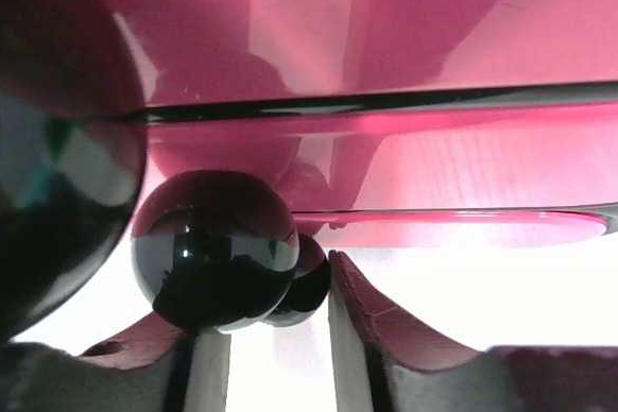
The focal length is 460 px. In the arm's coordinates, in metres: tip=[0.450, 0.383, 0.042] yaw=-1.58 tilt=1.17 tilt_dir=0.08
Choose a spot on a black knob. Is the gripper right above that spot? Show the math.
Black knob: pixel (213, 243)
Spot straight below the gripper: (280, 260)
Offset right in the image: about 0.005 m (as if seen from straight overhead; perspective puts the point's pixel left of the landing spot)
Offset up in the image: about -0.009 m (as if seen from straight overhead; perspective puts the point's pixel above the landing spot)
Image right, in the arm's axes = (cos(yaw), sin(yaw)) = (cos(-1.58), sin(-1.58)) = (-0.009, -1.000)
Image up, in the arm's axes = (-sin(yaw), cos(yaw)) = (1.000, -0.009)
Move = offset right * image right + offset up * image up = 0.005 * (-0.009, -1.000) + (-0.009) * (1.000, -0.009) = (-0.009, -0.005) m
Target = tip + move = (0.450, 0.383) + (-0.009, -0.005) = (0.441, 0.378) m
Distance to move = sqrt((-0.009)^2 + (-0.005)^2) = 0.010 m
Lined up (within 0.02 m)? 0.010 < 0.02, so yes
